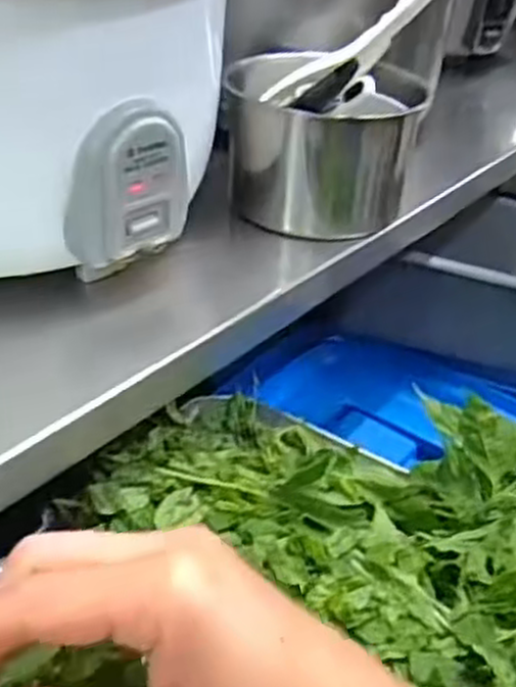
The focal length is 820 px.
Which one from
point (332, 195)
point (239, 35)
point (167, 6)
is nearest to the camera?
point (167, 6)

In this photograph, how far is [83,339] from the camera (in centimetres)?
70.1

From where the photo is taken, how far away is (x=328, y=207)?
0.782 m

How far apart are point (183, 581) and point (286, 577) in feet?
1.147

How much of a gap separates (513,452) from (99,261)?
373mm

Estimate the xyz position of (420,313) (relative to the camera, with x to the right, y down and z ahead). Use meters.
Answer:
(0.207, -0.038, 1.036)

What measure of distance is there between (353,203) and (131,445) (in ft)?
1.026

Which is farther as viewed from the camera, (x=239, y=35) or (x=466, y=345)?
(x=466, y=345)

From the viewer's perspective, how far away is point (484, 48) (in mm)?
1224

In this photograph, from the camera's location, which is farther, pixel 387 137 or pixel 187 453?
pixel 387 137

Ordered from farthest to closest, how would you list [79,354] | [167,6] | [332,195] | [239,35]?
[239,35] > [332,195] > [79,354] > [167,6]

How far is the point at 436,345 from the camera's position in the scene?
1069mm

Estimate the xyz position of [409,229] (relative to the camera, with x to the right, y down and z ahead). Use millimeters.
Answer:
(156, -118, 842)

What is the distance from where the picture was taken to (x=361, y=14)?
0.838 metres

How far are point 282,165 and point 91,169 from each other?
246 millimetres

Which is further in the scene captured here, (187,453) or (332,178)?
(332,178)

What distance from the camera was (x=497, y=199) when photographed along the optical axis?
1.284 metres

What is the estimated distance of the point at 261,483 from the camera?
65.7cm

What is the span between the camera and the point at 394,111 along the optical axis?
28.89 inches

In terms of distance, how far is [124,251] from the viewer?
0.615m

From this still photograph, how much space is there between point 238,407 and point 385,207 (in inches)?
9.47

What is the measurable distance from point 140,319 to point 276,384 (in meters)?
0.400

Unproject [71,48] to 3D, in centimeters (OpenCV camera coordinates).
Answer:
(-14.0, -22.1, 61.8)
